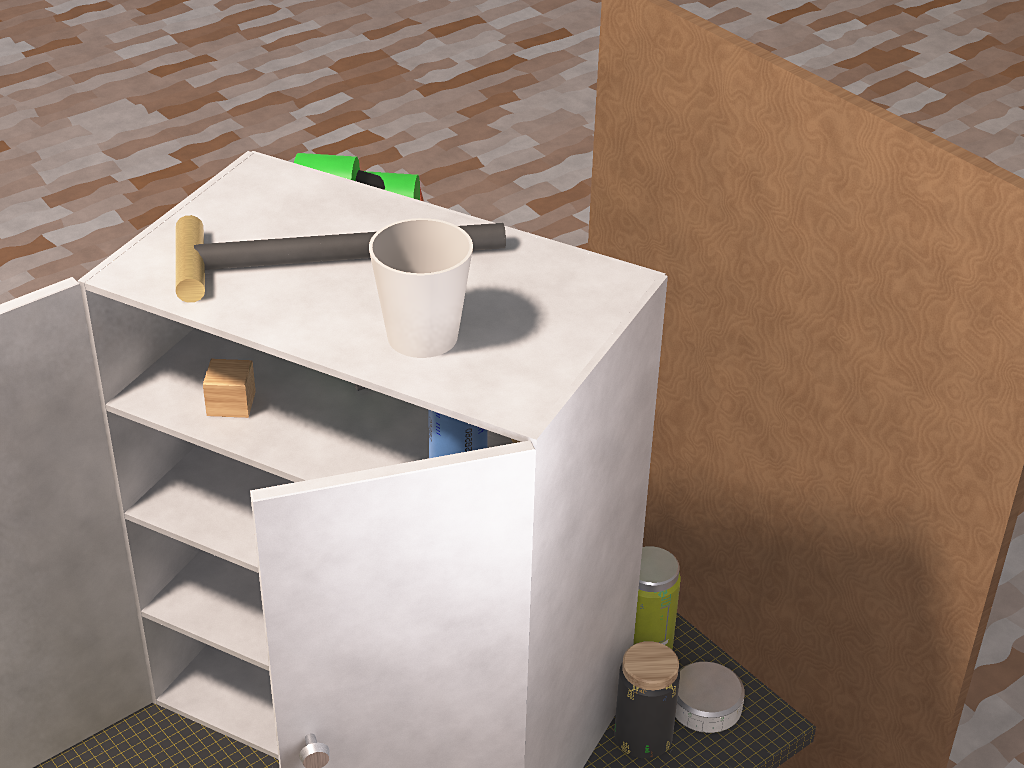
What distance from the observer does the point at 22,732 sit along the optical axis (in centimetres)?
178.2

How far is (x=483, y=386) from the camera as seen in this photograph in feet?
4.666

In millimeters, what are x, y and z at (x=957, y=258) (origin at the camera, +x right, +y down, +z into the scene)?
(501, -141, 1838)

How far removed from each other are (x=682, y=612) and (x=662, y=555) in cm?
69.3

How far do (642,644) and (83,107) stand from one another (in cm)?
304.6

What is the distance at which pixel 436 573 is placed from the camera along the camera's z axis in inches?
55.50

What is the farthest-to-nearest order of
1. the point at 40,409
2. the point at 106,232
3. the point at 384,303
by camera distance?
1. the point at 106,232
2. the point at 40,409
3. the point at 384,303

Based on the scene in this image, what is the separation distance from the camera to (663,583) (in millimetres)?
1865

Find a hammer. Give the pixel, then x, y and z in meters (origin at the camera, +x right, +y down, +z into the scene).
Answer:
(281, 251), at (-0.218, -0.125, 1.547)

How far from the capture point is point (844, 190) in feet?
6.352

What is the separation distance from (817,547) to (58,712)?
102.5 centimetres

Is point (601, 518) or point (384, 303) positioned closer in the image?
point (384, 303)

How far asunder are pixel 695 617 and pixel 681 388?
1.351ft

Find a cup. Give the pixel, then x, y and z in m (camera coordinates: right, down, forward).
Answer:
(421, 297), at (-0.078, -0.074, 1.400)

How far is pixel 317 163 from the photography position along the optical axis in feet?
6.482

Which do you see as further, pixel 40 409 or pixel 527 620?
pixel 40 409

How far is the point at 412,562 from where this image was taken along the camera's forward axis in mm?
1393

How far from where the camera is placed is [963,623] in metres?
2.063

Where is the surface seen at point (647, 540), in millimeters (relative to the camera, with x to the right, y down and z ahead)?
(213, 246, 2566)
